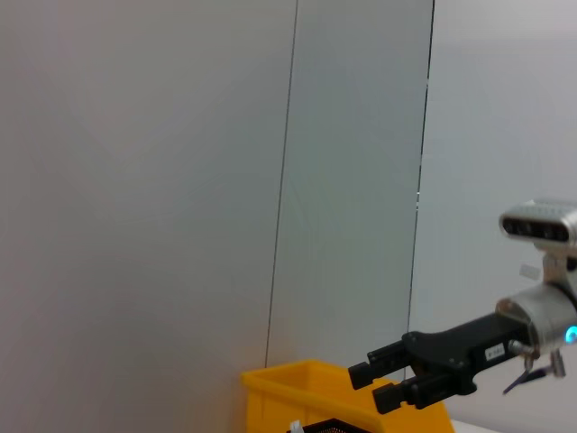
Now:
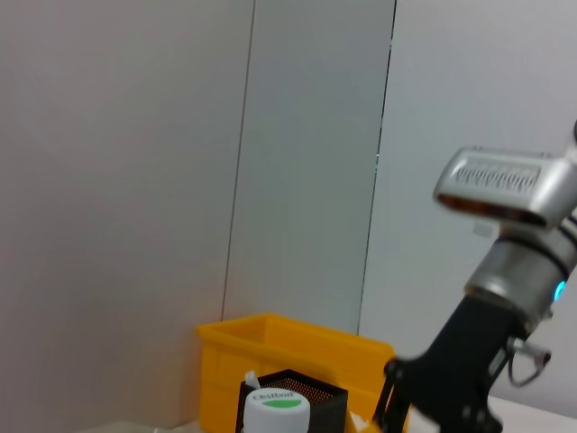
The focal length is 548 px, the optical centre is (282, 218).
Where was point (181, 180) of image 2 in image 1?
[226, 229]
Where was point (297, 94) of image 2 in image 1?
[336, 142]
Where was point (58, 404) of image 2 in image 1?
out of view
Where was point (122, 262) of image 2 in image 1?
[170, 309]
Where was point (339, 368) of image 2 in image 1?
[385, 417]
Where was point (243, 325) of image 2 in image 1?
[287, 371]
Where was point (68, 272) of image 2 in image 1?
[119, 320]
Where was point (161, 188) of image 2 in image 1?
[207, 237]
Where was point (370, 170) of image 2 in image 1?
[412, 214]
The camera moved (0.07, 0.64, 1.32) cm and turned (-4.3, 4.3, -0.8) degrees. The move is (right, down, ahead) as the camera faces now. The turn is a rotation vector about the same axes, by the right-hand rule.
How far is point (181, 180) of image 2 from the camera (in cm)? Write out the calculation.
In image 1: (226, 229)
Lens distortion: small
With the camera's turn undone = (226, 229) rotated by (4.3, -4.3, 0.8) degrees = (184, 187)
Parallax in y = 187 - 180 = 7 px, too small to triangulate
Depth ~ 60.0 cm
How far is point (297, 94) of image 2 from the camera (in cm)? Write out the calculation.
In image 1: (336, 142)
Lens distortion: small
With the camera's turn undone = (336, 142) rotated by (4.3, -4.3, 0.8) degrees = (296, 100)
Parallax in y = 100 - 94 = 6 px, too small to triangulate
Depth ~ 77.3 cm
